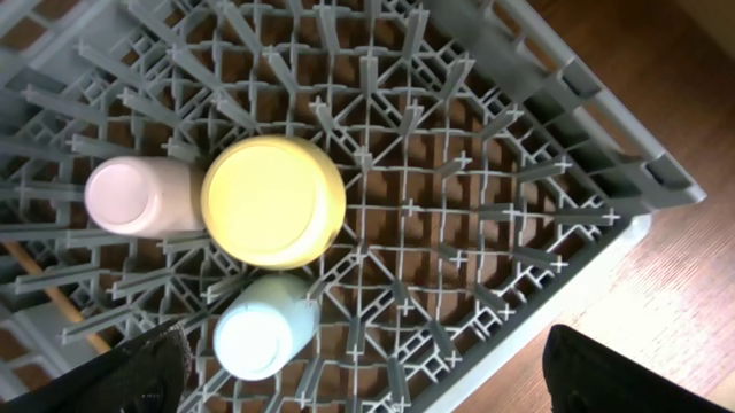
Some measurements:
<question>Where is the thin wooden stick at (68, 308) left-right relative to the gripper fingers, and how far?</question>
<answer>29.0 centimeters left</answer>
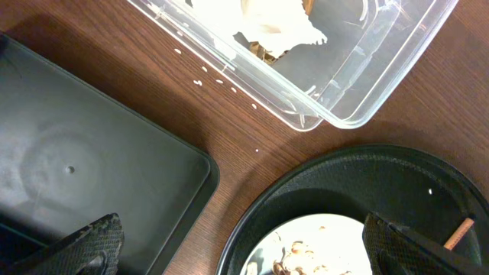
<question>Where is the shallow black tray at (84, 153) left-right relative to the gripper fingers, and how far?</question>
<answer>16.5 centimeters left</answer>
